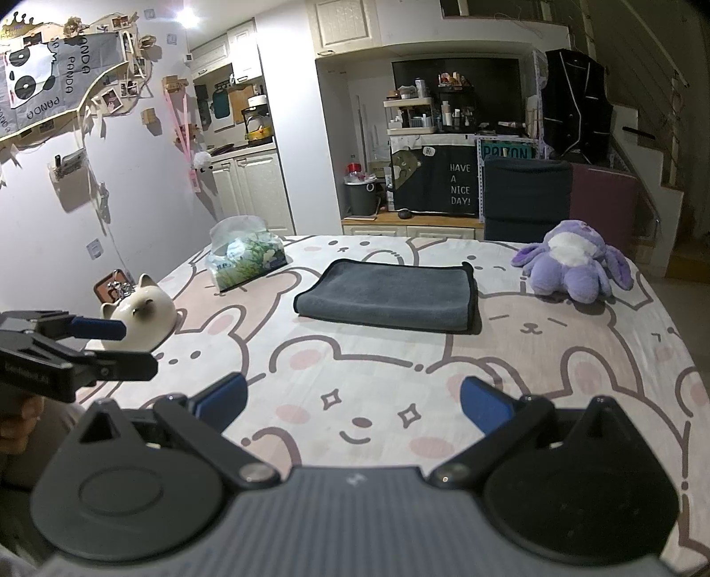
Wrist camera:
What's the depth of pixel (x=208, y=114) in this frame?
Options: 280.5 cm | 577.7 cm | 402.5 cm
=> 280.5 cm
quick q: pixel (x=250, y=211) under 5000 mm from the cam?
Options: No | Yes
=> Yes
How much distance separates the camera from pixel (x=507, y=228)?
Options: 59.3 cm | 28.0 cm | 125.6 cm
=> 125.6 cm
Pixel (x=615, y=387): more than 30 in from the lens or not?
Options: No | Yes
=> No
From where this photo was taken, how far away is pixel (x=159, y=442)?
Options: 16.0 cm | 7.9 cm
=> 7.9 cm
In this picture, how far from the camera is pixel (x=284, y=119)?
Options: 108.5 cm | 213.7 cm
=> 213.7 cm
